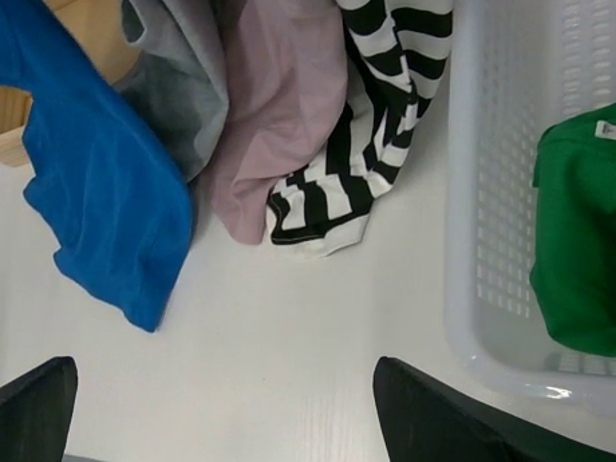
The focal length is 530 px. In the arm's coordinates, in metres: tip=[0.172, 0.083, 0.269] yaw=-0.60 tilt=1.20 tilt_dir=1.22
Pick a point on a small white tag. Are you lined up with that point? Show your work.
Small white tag: at (609, 131)
Where the gripper would land if it went straight down: (438, 401)
Error right in the picture ≈ 0.119 m
Error up in the picture ≈ 0.140 m
Picture right, in the arm's axes = (cos(yaw), sin(yaw)) = (cos(-0.60), sin(-0.60)) = (0.825, -0.565)
Picture up, in the arm's axes = (-sin(yaw), cos(yaw)) = (0.565, 0.825)
Move = error right × picture right + error up × picture up = 0.119 × (0.825, -0.565) + 0.140 × (0.565, 0.825) = (0.177, 0.048) m
Goal = tip + move = (0.172, 0.083) + (0.177, 0.048) = (0.349, 0.131) m
Distance to move = √(0.177² + 0.048²) = 0.183 m
Lined up (within 0.02 m)? 0.183 ≥ 0.02, so no
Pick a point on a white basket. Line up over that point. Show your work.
White basket: at (541, 34)
Where the gripper would land if it went straight down: (438, 401)
Error right in the picture ≈ 0.098 m
Error up in the picture ≈ 0.239 m
Picture right, in the arm's axes = (cos(yaw), sin(yaw)) = (cos(-0.60), sin(-0.60)) = (0.825, -0.565)
Picture up, in the arm's axes = (-sin(yaw), cos(yaw)) = (0.565, 0.825)
Move = error right × picture right + error up × picture up = 0.098 × (0.825, -0.565) + 0.239 × (0.565, 0.825) = (0.216, 0.142) m
Goal = tip + move = (0.172, 0.083) + (0.216, 0.142) = (0.388, 0.225) m
Distance to move = √(0.216² + 0.142²) = 0.258 m
Already lined up (within 0.02 m)? 0.258 ≥ 0.02, so no
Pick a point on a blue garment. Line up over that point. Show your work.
Blue garment: at (107, 188)
Where the gripper would land if it went straight down: (438, 401)
Error right in the picture ≈ -0.288 m
Error up in the picture ≈ 0.223 m
Picture right, in the arm's axes = (cos(yaw), sin(yaw)) = (cos(-0.60), sin(-0.60)) = (0.825, -0.565)
Picture up, in the arm's axes = (-sin(yaw), cos(yaw)) = (0.565, 0.825)
Move = error right × picture right + error up × picture up = -0.288 × (0.825, -0.565) + 0.223 × (0.565, 0.825) = (-0.112, 0.347) m
Goal = tip + move = (0.172, 0.083) + (-0.112, 0.347) = (0.060, 0.430) m
Distance to move = √((-0.112)² + 0.347²) = 0.365 m
Already lined up (within 0.02 m)? 0.365 ≥ 0.02, so no
